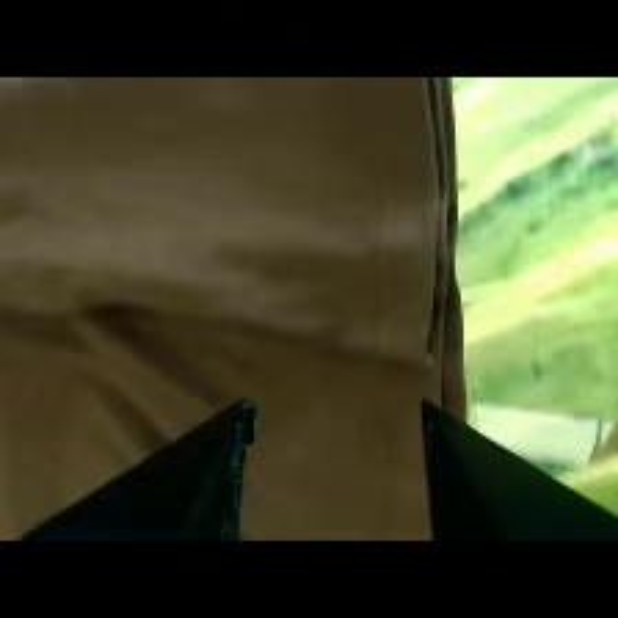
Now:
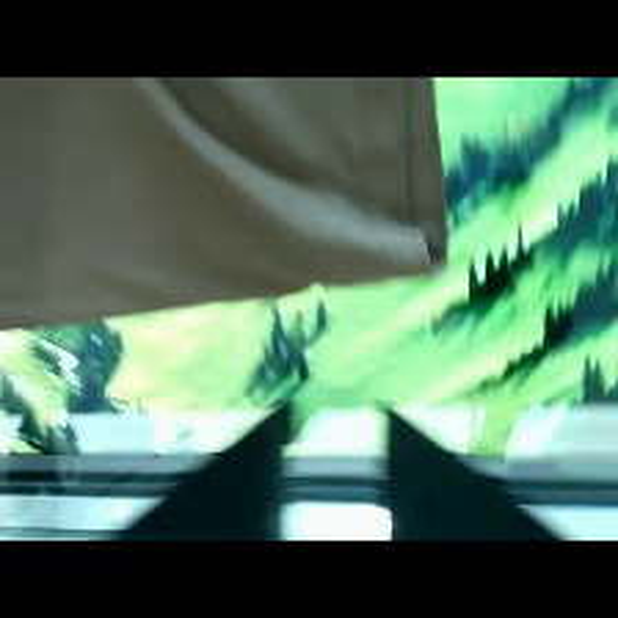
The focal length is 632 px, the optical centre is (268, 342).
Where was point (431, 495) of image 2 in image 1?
on the gripper
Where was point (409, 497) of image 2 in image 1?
on the gripper
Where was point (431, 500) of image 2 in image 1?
on the gripper
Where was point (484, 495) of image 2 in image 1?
on the gripper
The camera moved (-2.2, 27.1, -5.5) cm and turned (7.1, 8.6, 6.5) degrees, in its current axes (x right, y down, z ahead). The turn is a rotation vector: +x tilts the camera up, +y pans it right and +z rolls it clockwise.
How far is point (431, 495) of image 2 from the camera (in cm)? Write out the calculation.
In image 1: it moves with the camera, so can't triangulate
Depth by eye: about 11.2 cm
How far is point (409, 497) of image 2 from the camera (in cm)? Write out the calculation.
In image 1: it moves with the camera, so can't triangulate
Depth by eye: about 12.7 cm
